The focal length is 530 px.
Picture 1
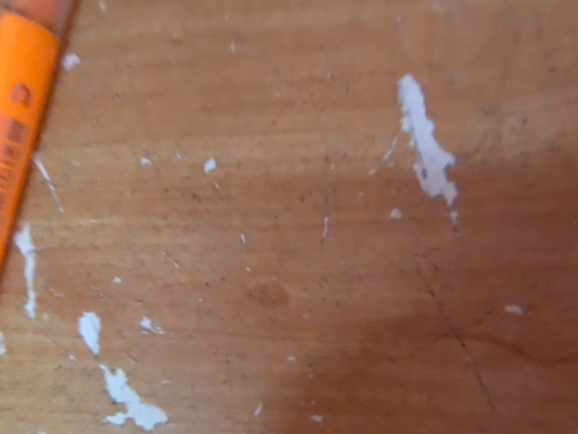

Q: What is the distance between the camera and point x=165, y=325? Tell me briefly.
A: About 12.6 centimeters.
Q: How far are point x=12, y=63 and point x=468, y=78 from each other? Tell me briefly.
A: 10.6 centimeters
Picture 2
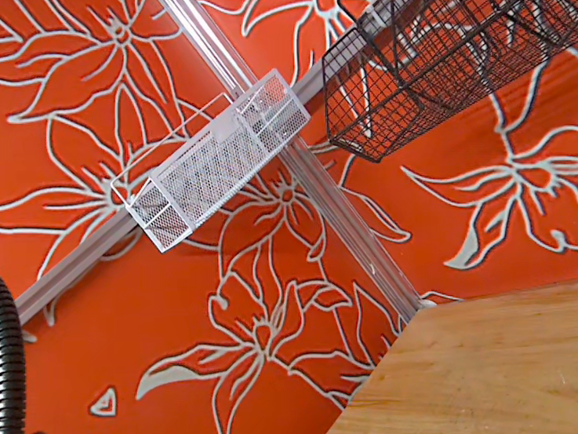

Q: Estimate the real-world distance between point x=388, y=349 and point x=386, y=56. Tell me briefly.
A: I get 42.7 centimeters.
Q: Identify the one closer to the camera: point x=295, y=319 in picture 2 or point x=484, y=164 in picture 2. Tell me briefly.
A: Point x=484, y=164 in picture 2 is nearer.
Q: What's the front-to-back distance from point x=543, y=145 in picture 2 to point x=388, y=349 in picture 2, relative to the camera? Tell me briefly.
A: 20.8 centimeters, approximately.
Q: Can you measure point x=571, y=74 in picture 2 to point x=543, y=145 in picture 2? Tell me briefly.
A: Best guess: 8.5 centimeters.
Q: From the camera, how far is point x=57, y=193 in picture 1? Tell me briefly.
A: The camera is 13.3 centimeters from point x=57, y=193 in picture 1.
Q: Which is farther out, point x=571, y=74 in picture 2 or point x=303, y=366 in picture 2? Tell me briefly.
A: The more distant is point x=303, y=366 in picture 2.
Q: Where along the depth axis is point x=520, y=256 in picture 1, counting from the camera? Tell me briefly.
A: Point x=520, y=256 in picture 1 sits about 12.0 centimeters away.
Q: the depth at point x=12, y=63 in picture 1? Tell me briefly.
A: Its depth is about 12.4 centimeters.
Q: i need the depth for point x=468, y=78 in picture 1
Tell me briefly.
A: The depth is 12.6 centimeters.
